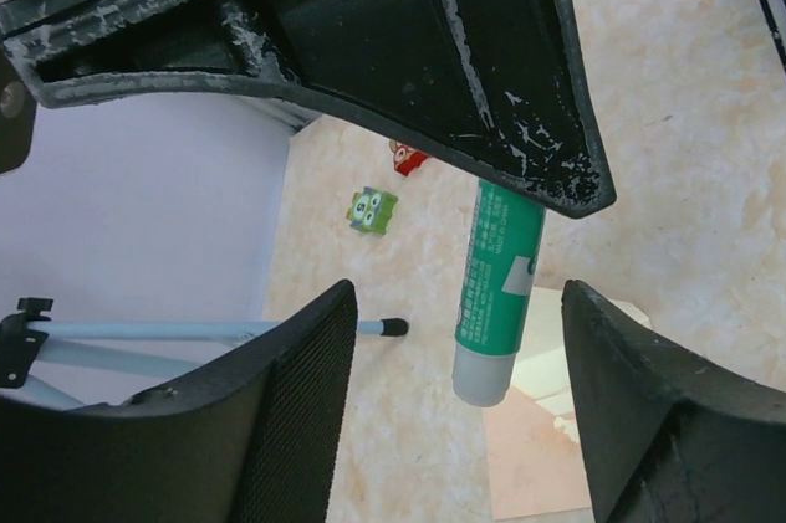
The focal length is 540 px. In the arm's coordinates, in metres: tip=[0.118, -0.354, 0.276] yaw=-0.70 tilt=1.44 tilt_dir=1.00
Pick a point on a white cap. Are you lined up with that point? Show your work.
White cap: pixel (483, 373)
Going straight down, the gripper lands at: (460, 294)
Gap right in the image ≈ -0.003 m
Gap up in the image ≈ -0.018 m
Image right, in the arm's axes = (cos(yaw), sin(yaw)) = (cos(-0.70), sin(-0.70)) = (0.765, -0.644)
Image up, in the arm's axes = (-sin(yaw), cos(yaw)) = (0.644, 0.765)
Move = gap right * image right + gap up * image up = -0.003 * (0.765, -0.644) + (-0.018) * (0.644, 0.765) = (-0.014, -0.012) m
New position = tip + move = (0.118, -0.354) + (-0.014, -0.012) = (0.104, -0.366) m
Length of the move = sqrt((-0.014)^2 + (-0.012)^2) = 0.018 m
Lined up (within 0.02 m)? 0.018 < 0.02, so yes
